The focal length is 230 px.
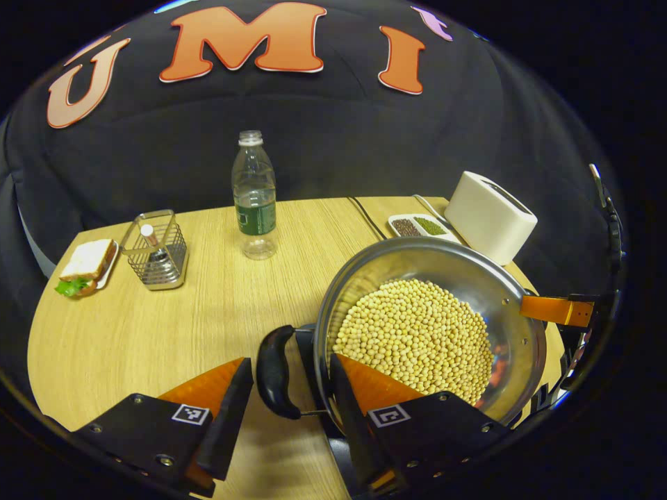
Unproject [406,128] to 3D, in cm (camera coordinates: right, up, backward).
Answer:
(17.8, 29.9, -40.6)

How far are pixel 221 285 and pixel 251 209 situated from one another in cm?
12.6

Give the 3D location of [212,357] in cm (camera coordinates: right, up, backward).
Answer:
(-12.9, -13.8, -19.3)

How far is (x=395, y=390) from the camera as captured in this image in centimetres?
9.1

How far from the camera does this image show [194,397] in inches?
2.67

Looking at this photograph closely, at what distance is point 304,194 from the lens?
48.5 centimetres

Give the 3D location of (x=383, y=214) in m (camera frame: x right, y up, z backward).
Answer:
(0.116, 0.092, -0.497)

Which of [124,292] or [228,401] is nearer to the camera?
[228,401]

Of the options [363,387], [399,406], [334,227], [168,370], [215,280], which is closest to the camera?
[399,406]

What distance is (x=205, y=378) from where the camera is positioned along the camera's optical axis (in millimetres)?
88

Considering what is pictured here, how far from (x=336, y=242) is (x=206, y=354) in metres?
0.284

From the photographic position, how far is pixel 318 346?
0.125 meters

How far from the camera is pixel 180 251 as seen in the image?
276 mm

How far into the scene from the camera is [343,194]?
0.518 metres

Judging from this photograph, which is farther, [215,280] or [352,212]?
[352,212]

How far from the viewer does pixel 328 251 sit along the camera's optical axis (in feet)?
1.197

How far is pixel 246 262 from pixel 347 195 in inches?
12.54

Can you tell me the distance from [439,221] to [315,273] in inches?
15.54

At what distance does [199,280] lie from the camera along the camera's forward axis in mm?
269

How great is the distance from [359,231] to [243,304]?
0.869 feet

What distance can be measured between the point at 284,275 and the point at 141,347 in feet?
0.765

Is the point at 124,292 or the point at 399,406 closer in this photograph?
the point at 399,406

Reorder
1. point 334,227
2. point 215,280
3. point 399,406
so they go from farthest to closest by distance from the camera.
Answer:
1. point 334,227
2. point 215,280
3. point 399,406
